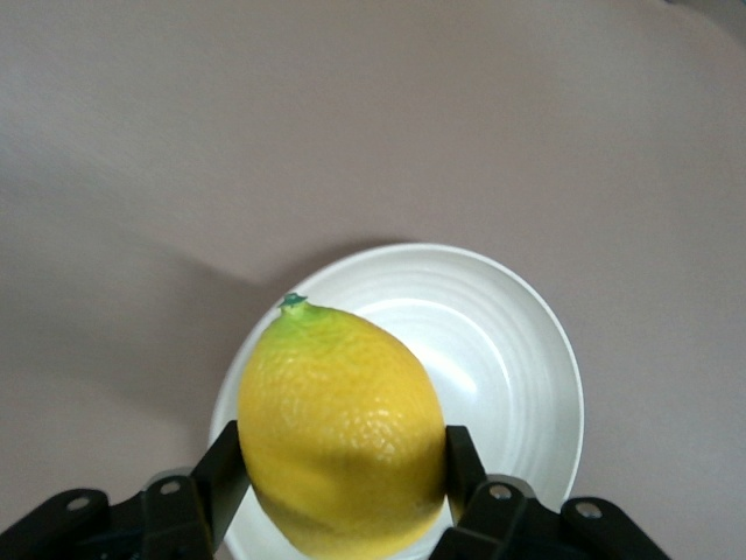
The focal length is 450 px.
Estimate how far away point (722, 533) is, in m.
0.360
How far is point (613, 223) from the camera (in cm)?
31.2
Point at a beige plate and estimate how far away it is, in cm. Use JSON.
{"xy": [526, 351], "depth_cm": 28.4}
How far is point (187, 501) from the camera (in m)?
0.106
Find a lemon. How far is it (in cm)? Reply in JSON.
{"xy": [345, 431], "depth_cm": 11.9}
